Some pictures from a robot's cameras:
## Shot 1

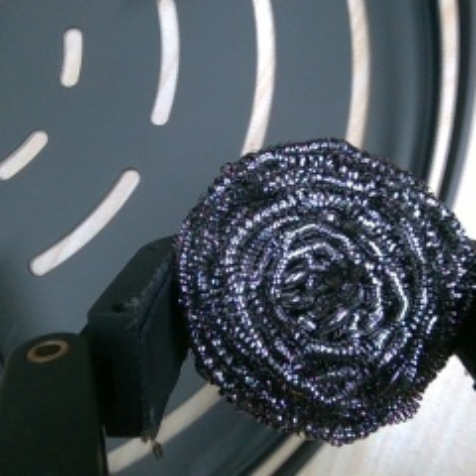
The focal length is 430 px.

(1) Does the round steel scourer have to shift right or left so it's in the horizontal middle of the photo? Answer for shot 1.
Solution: left
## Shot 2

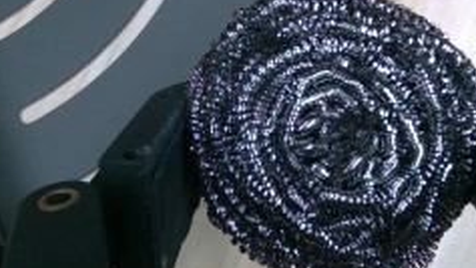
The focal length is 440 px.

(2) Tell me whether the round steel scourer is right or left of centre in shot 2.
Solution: right
